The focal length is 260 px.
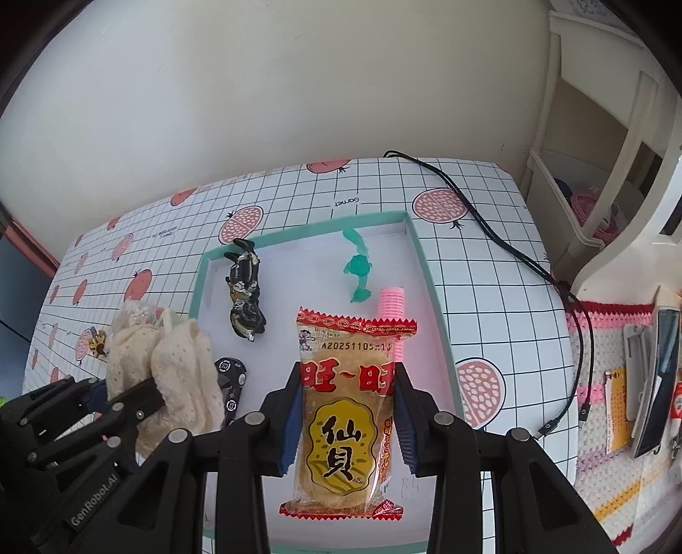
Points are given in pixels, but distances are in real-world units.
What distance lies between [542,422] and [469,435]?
17.2 cm

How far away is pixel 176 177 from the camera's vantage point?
0.463 m

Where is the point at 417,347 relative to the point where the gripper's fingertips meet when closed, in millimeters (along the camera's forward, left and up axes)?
(82, -59, -2)

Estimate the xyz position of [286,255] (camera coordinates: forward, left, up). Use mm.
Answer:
(278, 64, 49)

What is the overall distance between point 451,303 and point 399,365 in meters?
0.140

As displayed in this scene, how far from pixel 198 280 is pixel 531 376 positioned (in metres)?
0.343

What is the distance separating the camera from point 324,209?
312mm

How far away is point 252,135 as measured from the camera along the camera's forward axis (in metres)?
0.392

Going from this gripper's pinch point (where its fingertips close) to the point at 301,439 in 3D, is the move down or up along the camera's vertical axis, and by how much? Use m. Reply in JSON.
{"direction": "down", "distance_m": 0.021}

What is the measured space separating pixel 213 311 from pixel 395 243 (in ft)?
0.689

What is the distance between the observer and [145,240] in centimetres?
37.2

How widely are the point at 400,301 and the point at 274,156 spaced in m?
0.398

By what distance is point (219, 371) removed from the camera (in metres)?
0.207

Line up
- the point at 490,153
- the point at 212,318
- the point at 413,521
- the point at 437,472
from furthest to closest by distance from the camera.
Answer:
1. the point at 490,153
2. the point at 212,318
3. the point at 413,521
4. the point at 437,472

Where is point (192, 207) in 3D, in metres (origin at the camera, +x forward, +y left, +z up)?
(0.380, 0.267, 0.163)

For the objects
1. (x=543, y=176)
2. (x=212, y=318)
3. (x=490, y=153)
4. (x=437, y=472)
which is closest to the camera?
(x=437, y=472)

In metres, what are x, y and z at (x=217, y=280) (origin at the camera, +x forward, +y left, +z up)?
(0.282, 0.152, 0.024)

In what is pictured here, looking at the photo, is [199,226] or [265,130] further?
[265,130]

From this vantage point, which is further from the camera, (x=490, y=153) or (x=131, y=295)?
(x=490, y=153)

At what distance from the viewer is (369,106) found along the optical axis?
33.7 cm

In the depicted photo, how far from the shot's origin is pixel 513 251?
23.5 cm

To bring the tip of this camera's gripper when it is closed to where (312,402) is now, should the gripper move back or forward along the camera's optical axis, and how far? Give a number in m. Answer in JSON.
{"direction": "back", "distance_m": 0.027}

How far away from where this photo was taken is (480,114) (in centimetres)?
30.9

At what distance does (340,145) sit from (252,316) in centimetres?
35.2

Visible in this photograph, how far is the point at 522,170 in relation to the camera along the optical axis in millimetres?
368

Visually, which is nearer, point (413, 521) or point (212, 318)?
point (413, 521)

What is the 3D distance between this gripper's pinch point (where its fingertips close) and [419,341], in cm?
10.3
